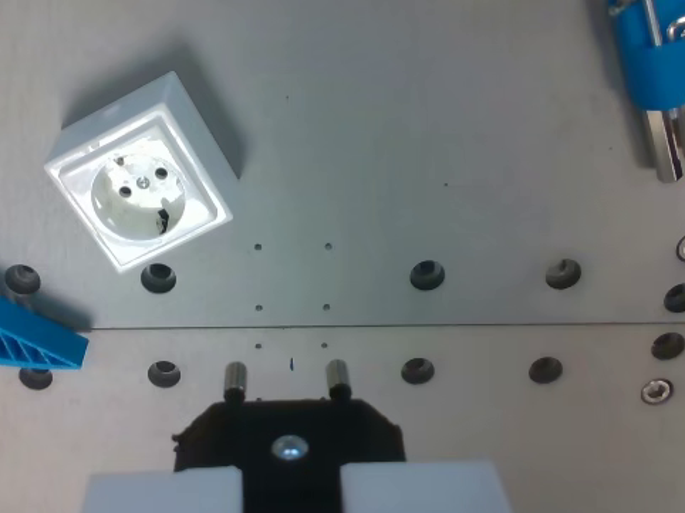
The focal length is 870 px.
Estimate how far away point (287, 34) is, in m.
0.391
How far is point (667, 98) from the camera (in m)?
0.387
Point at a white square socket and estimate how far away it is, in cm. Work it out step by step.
Location: (142, 169)
Opposite edges: (105, 106), (179, 244)
Apparent span = sqrt((179 - 105)**2 + (244 - 106)**2) = 157 px
Physical span ~ 7.2 cm
Depth = focal length * physical span / apparent span = 870 * 7.2 / 157 = 39.9 cm
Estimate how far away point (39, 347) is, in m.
0.430
